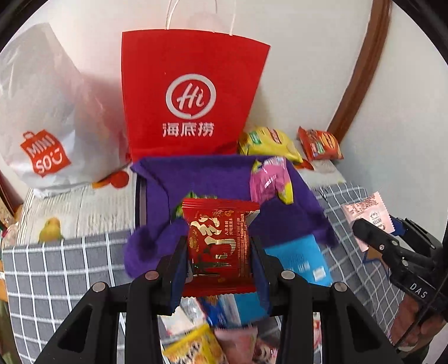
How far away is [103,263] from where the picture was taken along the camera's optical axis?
0.199m

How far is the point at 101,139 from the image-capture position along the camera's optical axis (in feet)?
0.849

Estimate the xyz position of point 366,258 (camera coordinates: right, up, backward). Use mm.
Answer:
(333, -169, -296)

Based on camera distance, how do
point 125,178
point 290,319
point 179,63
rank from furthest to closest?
1. point 125,178
2. point 179,63
3. point 290,319

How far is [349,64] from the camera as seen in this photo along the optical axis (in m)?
0.422

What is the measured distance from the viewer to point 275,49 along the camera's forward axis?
361mm

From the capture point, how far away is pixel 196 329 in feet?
0.548

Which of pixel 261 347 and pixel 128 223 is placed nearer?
pixel 261 347

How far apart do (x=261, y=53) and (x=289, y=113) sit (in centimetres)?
32.5

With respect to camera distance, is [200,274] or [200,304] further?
[200,304]

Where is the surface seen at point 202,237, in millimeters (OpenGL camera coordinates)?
(-13, -33, -103)

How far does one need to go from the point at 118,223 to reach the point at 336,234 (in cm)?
42.8

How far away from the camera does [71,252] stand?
188 millimetres

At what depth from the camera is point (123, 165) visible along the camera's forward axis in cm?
34.1

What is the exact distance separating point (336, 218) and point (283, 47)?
44.9cm

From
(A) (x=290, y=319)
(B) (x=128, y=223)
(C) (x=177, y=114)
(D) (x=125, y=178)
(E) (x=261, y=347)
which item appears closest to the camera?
(A) (x=290, y=319)

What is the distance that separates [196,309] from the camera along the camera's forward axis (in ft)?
0.567

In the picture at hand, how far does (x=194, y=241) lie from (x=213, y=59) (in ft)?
0.856

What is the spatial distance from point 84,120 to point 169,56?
0.161 metres

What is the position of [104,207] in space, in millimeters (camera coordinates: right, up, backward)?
(-211, -41, -269)

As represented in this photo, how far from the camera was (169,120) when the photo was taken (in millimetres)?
297

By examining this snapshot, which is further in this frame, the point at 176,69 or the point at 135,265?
the point at 176,69
